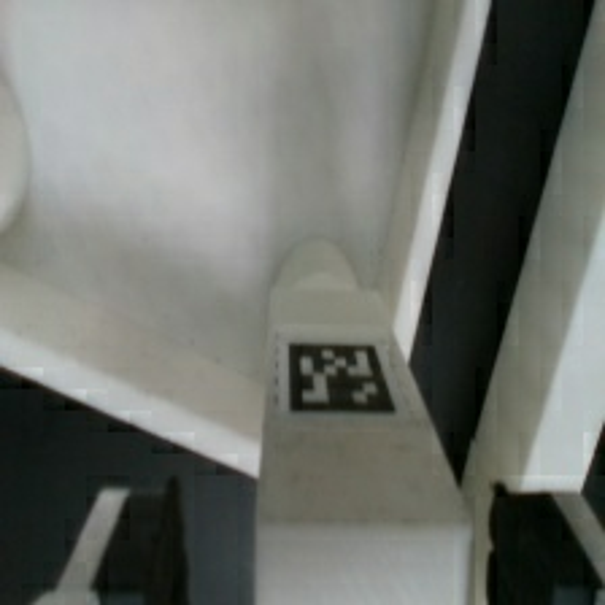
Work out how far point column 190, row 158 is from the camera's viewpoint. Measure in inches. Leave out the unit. 5.6
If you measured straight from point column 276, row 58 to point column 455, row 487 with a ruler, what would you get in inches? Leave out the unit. 4.0
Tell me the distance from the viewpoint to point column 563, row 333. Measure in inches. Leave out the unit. 5.3
